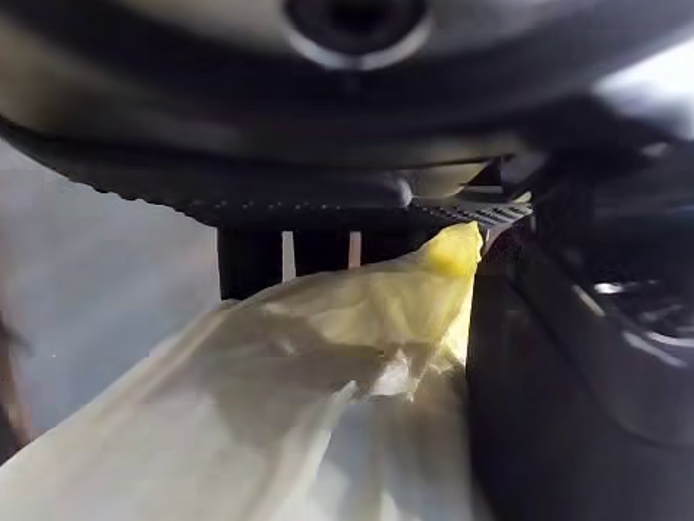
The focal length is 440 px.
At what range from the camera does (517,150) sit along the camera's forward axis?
5.3 cm

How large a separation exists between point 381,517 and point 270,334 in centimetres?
5.4

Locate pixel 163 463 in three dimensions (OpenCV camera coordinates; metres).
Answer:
(-0.036, 0.040, 0.083)

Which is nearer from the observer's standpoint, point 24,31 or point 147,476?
point 24,31

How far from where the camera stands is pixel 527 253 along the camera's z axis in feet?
0.20

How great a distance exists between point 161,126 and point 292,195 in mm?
18

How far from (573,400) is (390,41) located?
0.144 feet

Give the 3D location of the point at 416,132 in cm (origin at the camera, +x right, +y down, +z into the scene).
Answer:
(0.8, -1.4, 4.9)

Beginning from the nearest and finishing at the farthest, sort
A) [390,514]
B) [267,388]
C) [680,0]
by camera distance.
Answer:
[680,0], [390,514], [267,388]

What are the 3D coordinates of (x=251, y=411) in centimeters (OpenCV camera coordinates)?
(-2.0, 3.2, 8.9)

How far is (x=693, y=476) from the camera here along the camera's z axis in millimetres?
45

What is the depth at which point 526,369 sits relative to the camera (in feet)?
0.19

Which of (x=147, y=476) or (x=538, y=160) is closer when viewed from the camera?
(x=538, y=160)

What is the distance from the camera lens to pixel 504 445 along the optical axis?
0.06 metres

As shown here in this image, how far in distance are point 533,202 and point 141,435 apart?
3.43 inches

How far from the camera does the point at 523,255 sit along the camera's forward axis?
0.06 meters

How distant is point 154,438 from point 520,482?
0.234 feet

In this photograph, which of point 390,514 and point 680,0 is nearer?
point 680,0

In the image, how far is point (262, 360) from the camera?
0.10 m

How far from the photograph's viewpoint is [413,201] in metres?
0.07

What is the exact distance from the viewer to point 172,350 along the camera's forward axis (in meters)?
0.11

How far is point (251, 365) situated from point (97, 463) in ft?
0.12

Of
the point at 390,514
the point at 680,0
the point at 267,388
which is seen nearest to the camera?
the point at 680,0
